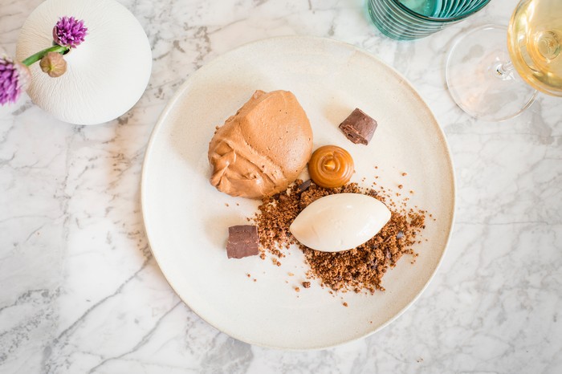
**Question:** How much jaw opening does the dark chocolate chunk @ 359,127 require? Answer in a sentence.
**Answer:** The physical width of the dark chocolate chunk @ 359,127 comes out to 2.5 centimetres.

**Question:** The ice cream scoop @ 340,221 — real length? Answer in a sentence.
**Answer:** Judging from the image, the ice cream scoop @ 340,221 is about 7.9 centimetres long.

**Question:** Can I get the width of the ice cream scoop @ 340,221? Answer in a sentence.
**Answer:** From the image, the width of the ice cream scoop @ 340,221 is estimated at 4.4 centimetres.

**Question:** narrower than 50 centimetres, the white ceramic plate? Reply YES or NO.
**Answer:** YES

